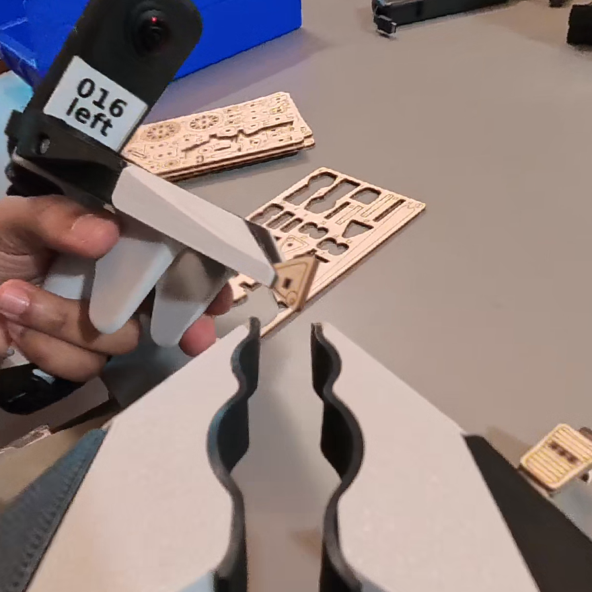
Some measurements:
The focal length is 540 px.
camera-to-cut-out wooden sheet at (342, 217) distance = 34.9 cm
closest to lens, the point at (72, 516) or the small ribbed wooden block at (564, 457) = The point at (72, 516)
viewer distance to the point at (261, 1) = 59.2 cm
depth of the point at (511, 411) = 22.4 cm
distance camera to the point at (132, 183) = 18.7 cm
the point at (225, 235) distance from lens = 17.6 cm
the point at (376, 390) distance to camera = 10.4 cm
